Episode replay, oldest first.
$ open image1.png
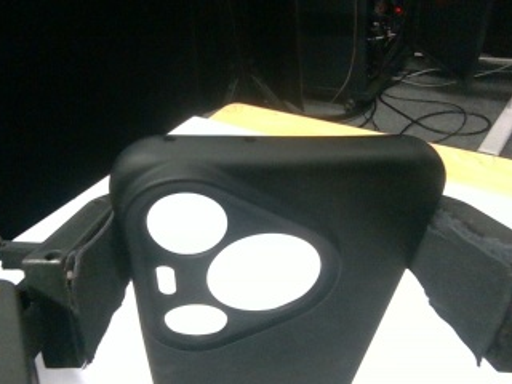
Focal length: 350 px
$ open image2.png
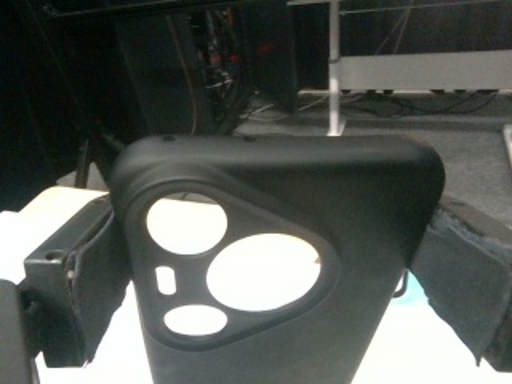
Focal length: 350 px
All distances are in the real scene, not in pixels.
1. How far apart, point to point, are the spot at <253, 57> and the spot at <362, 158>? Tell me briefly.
Around 194.5 cm, point to point.
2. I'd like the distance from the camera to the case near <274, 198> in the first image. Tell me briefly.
Approximately 7.7 cm.
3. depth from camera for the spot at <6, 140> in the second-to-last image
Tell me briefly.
Around 85.5 cm.
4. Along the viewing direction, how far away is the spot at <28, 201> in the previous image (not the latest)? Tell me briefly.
Roughly 94.4 cm from the viewpoint.
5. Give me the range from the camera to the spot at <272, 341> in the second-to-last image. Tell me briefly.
Its depth is about 9.7 cm.
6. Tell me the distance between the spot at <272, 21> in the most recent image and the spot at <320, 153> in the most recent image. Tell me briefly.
Close to 165.0 cm.
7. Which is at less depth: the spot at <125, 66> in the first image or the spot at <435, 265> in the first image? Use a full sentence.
That would be the spot at <435, 265> in the first image.
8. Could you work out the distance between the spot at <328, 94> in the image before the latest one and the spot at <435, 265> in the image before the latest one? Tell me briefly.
That's roughly 169.5 cm.
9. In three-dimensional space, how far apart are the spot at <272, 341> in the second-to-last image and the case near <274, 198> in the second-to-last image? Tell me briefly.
Best guess: 4.5 cm.
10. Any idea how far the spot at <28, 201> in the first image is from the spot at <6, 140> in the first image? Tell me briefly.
About 18.3 cm, straight-line.
